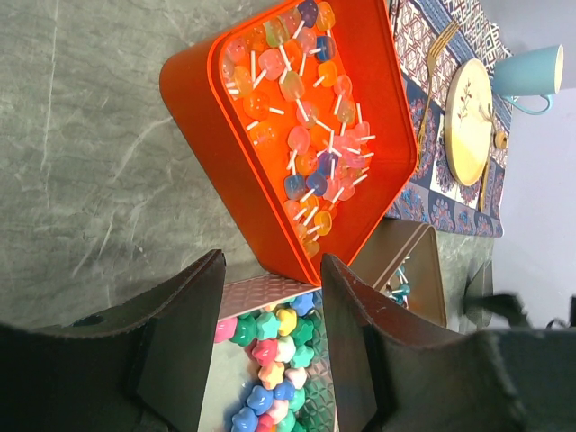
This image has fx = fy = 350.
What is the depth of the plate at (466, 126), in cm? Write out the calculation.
Real span ~ 20.1 cm
Edges: (468, 61), (468, 185)
Span in the image = 185 - 61 = 124 px
Depth = focal length * real span / span in the image = 350 * 20.1 / 124 = 56.7 cm
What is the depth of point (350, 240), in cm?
30.0
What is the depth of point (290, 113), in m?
0.289
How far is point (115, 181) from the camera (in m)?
0.200
